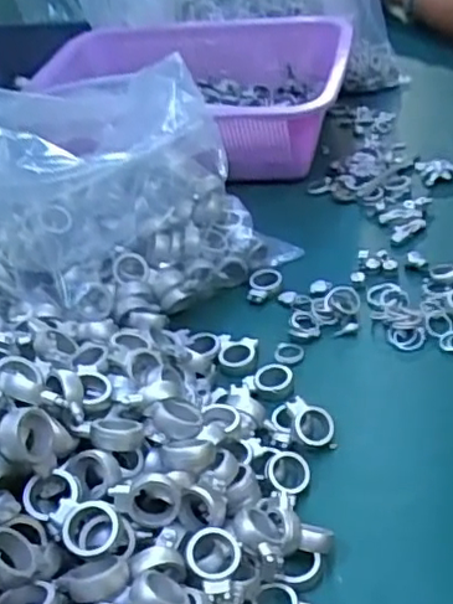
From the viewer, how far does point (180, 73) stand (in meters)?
0.524

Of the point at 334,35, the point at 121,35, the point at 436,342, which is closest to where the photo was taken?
the point at 436,342

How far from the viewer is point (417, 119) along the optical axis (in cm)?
72.0

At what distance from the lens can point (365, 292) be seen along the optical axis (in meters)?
0.531

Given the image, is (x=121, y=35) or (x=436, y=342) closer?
(x=436, y=342)

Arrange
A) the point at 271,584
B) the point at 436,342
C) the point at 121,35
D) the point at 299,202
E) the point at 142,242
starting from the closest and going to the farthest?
the point at 271,584, the point at 436,342, the point at 142,242, the point at 299,202, the point at 121,35

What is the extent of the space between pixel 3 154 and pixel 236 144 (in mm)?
251

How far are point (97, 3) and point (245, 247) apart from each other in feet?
1.548

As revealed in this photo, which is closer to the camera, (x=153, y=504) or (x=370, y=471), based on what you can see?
(x=153, y=504)

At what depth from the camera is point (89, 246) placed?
1.833 feet

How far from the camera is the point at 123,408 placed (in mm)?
384

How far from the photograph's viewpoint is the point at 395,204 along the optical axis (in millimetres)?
613

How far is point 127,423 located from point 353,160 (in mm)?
392

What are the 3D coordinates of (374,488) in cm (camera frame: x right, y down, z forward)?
(8.5, 10.7, 39.2)

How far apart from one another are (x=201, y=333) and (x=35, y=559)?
23.3cm

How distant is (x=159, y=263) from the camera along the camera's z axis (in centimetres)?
54.4

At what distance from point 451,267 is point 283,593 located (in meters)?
0.289

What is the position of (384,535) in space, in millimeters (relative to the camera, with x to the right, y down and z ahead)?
(86, 127, 367)

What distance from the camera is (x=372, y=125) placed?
2.371 feet

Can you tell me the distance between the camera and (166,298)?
53.7cm

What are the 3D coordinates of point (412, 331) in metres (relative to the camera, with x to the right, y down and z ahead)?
(0.130, 0.020, 0.485)

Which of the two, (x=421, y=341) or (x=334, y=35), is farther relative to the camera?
(x=334, y=35)

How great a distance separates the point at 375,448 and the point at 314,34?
0.480 m
